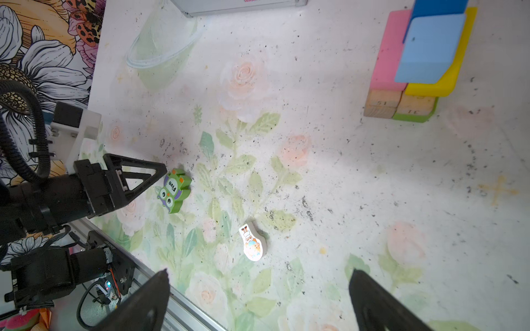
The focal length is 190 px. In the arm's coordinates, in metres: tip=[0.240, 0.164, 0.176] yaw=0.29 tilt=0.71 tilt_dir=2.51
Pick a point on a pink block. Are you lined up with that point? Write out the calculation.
Pink block: pixel (391, 50)
Where the gripper would land if it went straight down: (317, 225)
Gap right in the picture ~ 0.079 m
Gap up in the picture ~ 0.160 m
Picture right, in the arm's axes = (cos(yaw), sin(yaw)) = (cos(0.29), sin(0.29)) = (0.958, 0.286)
Picture up, in the arm's axes = (-sin(yaw), cos(yaw)) = (-0.286, 0.958)
Move = gap right * picture right + gap up * picture up = 0.079 * (0.958, 0.286) + 0.160 * (-0.286, 0.958) = (0.030, 0.176) m
Goal = tip + move = (0.240, 0.164) + (0.030, 0.176) = (0.270, 0.340) m
Distance to move = sqrt(0.030**2 + 0.176**2) = 0.179 m
Lined up (within 0.02 m)? 0.179 >= 0.02, so no
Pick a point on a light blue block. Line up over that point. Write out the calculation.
Light blue block: pixel (433, 37)
Where the gripper would land if it went straight down: (317, 225)
Gap right in the picture ~ 0.097 m
Gap up in the picture ~ 0.140 m
Picture right, in the arm's axes = (cos(yaw), sin(yaw)) = (cos(0.29), sin(0.29)) = (0.958, 0.286)
Picture up, in the arm's axes = (-sin(yaw), cos(yaw)) = (-0.286, 0.958)
Move = gap right * picture right + gap up * picture up = 0.097 * (0.958, 0.286) + 0.140 * (-0.286, 0.958) = (0.053, 0.162) m
Goal = tip + move = (0.240, 0.164) + (0.053, 0.162) = (0.293, 0.326) m
Distance to move = sqrt(0.053**2 + 0.162**2) = 0.170 m
Lined up before moving (within 0.02 m)? 0.170 >= 0.02, so no
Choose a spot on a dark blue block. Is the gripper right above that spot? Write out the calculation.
Dark blue block: pixel (420, 11)
Where the gripper would land if it went straight down: (317, 225)
Gap right in the picture ~ 0.092 m
Gap up in the picture ~ 0.160 m
Picture right, in the arm's axes = (cos(yaw), sin(yaw)) = (cos(0.29), sin(0.29)) = (0.958, 0.286)
Picture up, in the arm's axes = (-sin(yaw), cos(yaw)) = (-0.286, 0.958)
Move = gap right * picture right + gap up * picture up = 0.092 * (0.958, 0.286) + 0.160 * (-0.286, 0.958) = (0.042, 0.180) m
Goal = tip + move = (0.240, 0.164) + (0.042, 0.180) = (0.282, 0.344) m
Distance to move = sqrt(0.042**2 + 0.180**2) = 0.185 m
Lined up (within 0.02 m)? 0.185 >= 0.02, so no
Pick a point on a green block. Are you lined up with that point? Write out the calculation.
Green block: pixel (407, 117)
Where the gripper would land if it went straight down: (317, 225)
Gap right in the picture ~ 0.097 m
Gap up in the picture ~ 0.113 m
Picture right, in the arm's axes = (cos(yaw), sin(yaw)) = (cos(0.29), sin(0.29)) = (0.958, 0.286)
Picture up, in the arm's axes = (-sin(yaw), cos(yaw)) = (-0.286, 0.958)
Move = gap right * picture right + gap up * picture up = 0.097 * (0.958, 0.286) + 0.113 * (-0.286, 0.958) = (0.061, 0.136) m
Goal = tip + move = (0.240, 0.164) + (0.061, 0.136) = (0.301, 0.300) m
Distance to move = sqrt(0.061**2 + 0.136**2) = 0.149 m
Lined up (within 0.02 m)? 0.149 >= 0.02, so no
